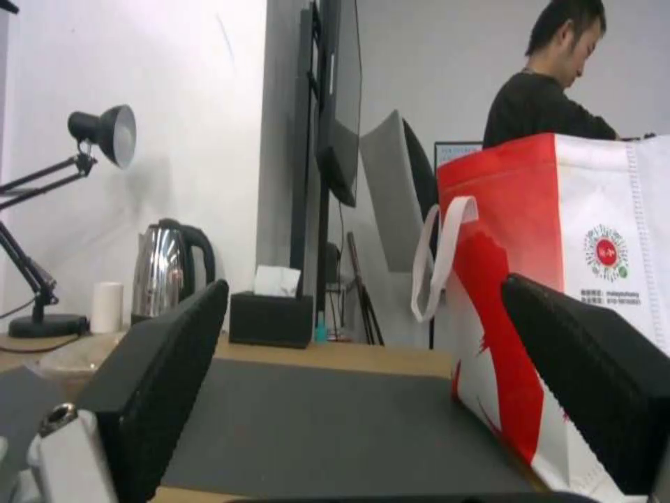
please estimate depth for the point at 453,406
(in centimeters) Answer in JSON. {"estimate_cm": 55.2}
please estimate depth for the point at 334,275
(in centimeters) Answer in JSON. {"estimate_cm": 217.4}
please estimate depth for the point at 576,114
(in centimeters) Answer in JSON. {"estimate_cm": 104.2}
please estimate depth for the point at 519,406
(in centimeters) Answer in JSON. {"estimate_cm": 36.5}
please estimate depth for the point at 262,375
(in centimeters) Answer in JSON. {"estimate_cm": 64.6}
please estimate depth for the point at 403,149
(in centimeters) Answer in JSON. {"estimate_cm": 173.1}
